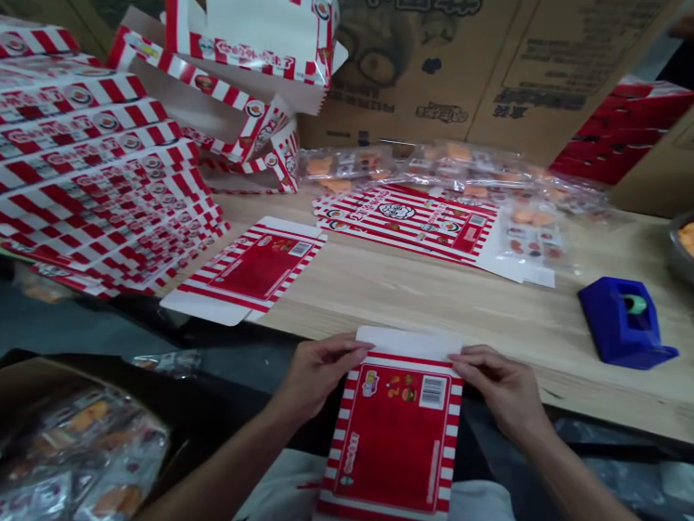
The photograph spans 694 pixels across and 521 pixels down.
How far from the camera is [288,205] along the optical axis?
0.627 meters

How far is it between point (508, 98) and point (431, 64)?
17.8cm

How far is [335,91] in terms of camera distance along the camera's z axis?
0.645 m

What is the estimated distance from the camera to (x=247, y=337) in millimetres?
1108

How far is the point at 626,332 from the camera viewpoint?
1.152 feet

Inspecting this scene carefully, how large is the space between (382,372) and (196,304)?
0.294m

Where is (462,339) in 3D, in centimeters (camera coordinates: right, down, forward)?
(15.5, 13.8, 37.9)

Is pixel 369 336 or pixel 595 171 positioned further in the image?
pixel 595 171

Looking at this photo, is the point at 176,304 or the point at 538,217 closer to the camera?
the point at 176,304

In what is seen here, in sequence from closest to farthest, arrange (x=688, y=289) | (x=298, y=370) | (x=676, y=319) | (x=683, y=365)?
(x=298, y=370) → (x=683, y=365) → (x=676, y=319) → (x=688, y=289)

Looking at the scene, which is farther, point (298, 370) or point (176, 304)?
point (176, 304)

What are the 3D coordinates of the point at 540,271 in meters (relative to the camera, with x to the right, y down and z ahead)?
(0.344, 0.026, 0.485)

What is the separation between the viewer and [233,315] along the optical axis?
436 millimetres

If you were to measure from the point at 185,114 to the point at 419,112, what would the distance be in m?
0.477

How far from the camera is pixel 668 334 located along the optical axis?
1.302 ft

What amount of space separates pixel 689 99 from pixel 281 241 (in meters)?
0.968

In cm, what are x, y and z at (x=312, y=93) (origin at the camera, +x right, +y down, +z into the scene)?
(-6.1, -39.9, 51.9)

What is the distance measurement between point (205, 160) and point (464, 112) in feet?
1.802

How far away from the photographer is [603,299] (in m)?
0.392

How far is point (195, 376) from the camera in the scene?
1.068 metres

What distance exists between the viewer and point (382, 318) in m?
0.419

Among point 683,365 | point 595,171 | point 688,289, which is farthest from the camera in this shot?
point 595,171

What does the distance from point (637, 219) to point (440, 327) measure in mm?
651
